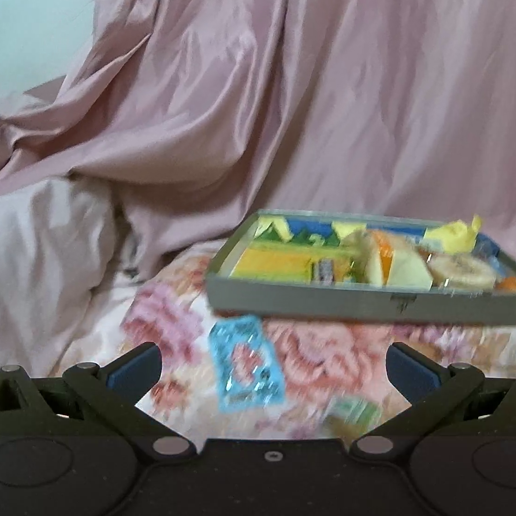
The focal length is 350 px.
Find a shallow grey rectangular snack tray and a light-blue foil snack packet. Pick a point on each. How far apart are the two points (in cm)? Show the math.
Shallow grey rectangular snack tray: at (377, 303), depth ≈ 30.2 cm
Light-blue foil snack packet: at (245, 370), depth ≈ 32.3 cm
Offset in the image plane ≈ 13.8 cm
Depth offset = 32.3 − 30.2 = 2.1 cm
Distance = √(offset in the image plane² + depth offset²) = √(13.8² + 2.1²) = 14.0 cm
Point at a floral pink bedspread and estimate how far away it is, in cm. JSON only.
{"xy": [335, 351], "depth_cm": 33.6}
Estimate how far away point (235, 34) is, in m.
0.481
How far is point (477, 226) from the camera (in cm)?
48.8
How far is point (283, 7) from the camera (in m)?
0.434
